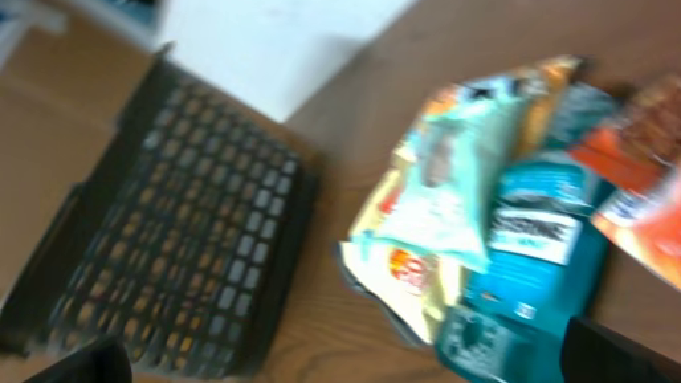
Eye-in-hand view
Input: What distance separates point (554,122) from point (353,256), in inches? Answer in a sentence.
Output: distance from point (554,122) to point (353,256) is roughly 6.6in
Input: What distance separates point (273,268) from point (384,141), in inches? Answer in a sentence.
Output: distance from point (273,268) to point (384,141) is roughly 8.9in
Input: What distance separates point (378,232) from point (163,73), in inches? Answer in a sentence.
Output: distance from point (378,232) to point (163,73) is roughly 15.7in
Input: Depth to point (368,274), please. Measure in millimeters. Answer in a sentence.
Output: The camera is separated from point (368,274) by 316mm.
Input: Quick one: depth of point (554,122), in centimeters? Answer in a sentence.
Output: The z-distance from the camera to point (554,122) is 25.7cm.
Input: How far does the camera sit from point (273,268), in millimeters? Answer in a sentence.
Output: In camera coordinates, point (273,268) has a depth of 581mm.
